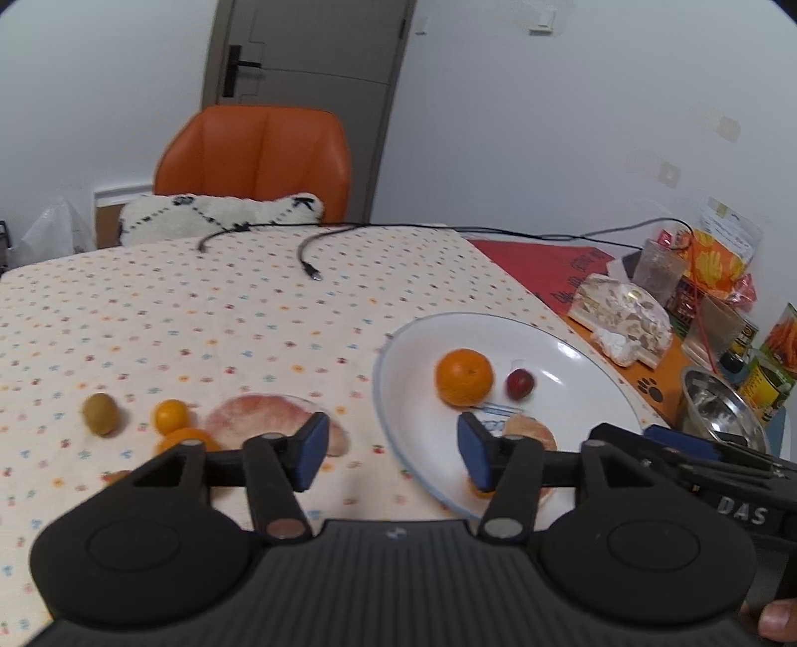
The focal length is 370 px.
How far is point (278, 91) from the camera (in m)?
1.283
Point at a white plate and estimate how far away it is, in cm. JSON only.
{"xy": [574, 396], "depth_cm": 28.6}
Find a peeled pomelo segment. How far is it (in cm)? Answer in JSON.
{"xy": [239, 418], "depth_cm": 20.5}
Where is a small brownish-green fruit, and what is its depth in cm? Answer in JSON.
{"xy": [100, 412], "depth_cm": 17.5}
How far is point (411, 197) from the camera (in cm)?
153.2
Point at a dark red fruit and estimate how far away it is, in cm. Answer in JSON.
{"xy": [521, 380], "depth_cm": 27.4}
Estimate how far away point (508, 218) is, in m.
1.100
